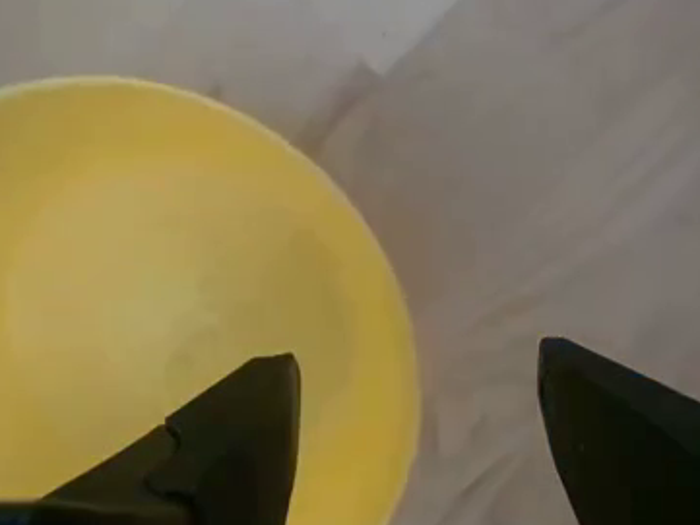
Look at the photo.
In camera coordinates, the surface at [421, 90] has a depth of 147 millimeters.
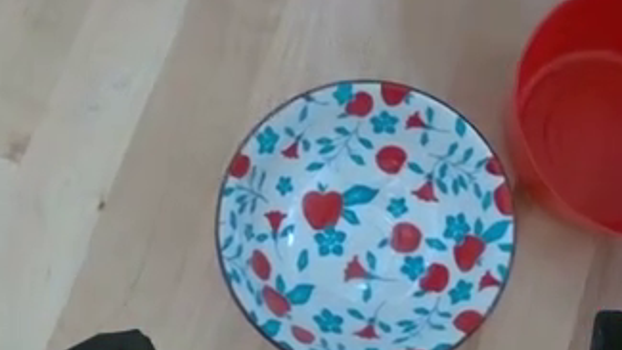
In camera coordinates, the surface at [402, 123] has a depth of 271 millimeters.
